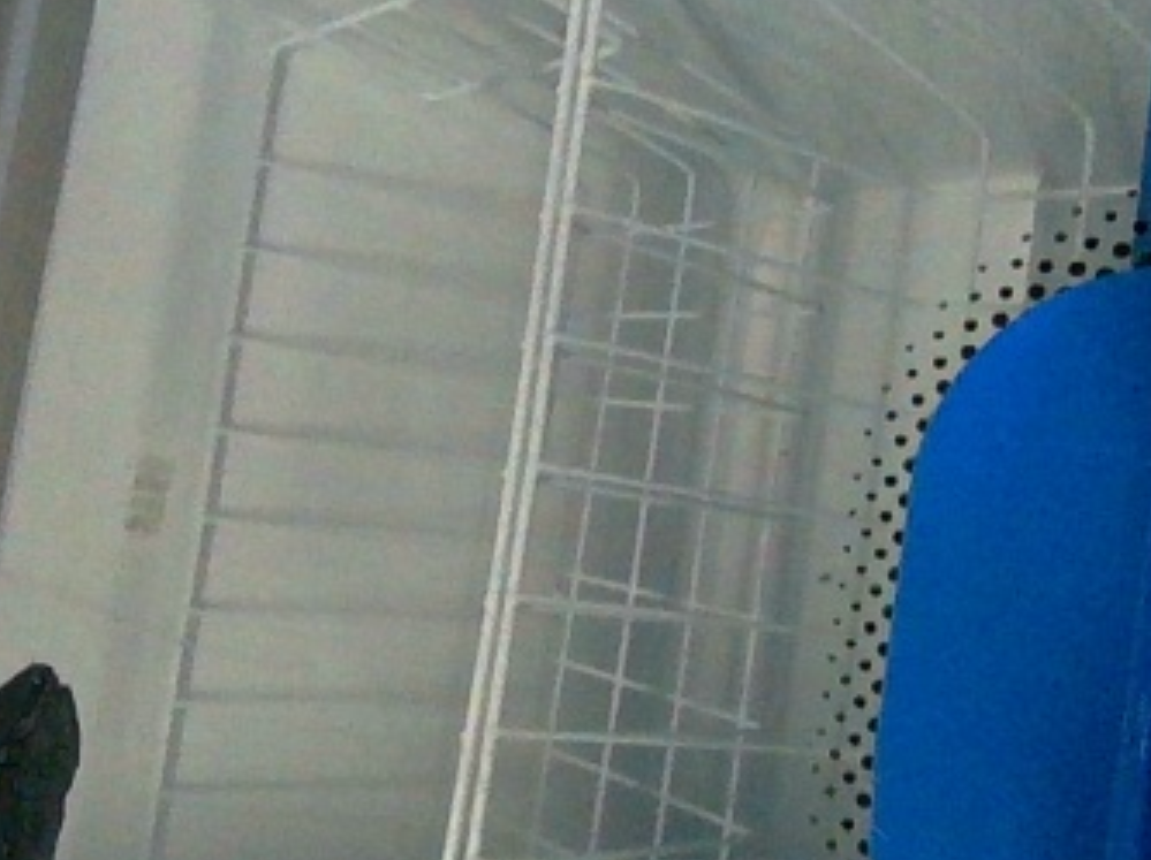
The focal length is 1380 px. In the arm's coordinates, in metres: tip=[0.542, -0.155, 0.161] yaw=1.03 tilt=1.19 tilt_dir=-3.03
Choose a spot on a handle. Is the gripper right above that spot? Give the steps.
Handle: pixel (1087, 761)
Where the gripper would land: (950, 753)
Gap right in the picture ≈ 0.014 m
Gap up in the picture ≈ -0.001 m
Picture right, in the arm's axes = (cos(yaw), sin(yaw)) = (cos(1.03), sin(1.03)) = (0.515, 0.857)
Picture up, in the arm's axes = (-sin(yaw), cos(yaw)) = (-0.857, 0.515)
Move = gap right × picture right + gap up × picture up = 0.014 × (0.515, 0.857) + (-0.001) × (-0.857, 0.515) = (0.008, 0.011) m
New position = tip + move = (0.542, -0.155) + (0.008, 0.011) = (0.550, -0.144) m
Length of the move = √(0.008² + 0.011²) = 0.014 m
Lined up (within 0.02 m)? 0.014 < 0.02, so yes
